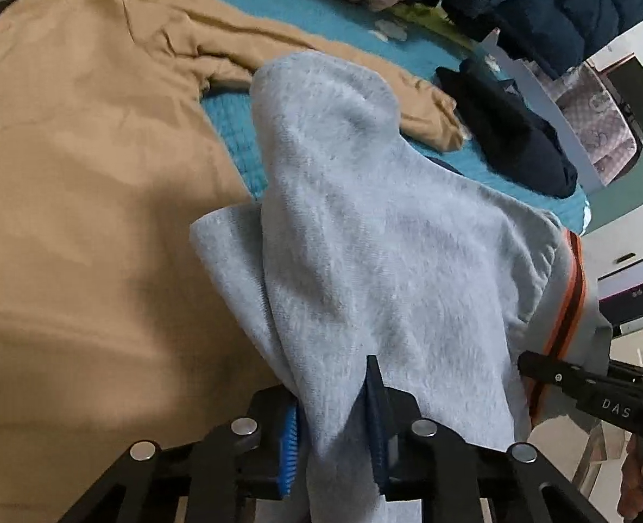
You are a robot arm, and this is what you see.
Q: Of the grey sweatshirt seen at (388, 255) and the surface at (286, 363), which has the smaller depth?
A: the surface at (286, 363)
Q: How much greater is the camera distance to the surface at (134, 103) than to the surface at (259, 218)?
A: about 0.066 m
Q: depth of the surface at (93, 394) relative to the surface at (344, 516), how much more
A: about 0.027 m
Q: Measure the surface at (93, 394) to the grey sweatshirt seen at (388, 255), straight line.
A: about 0.145 m
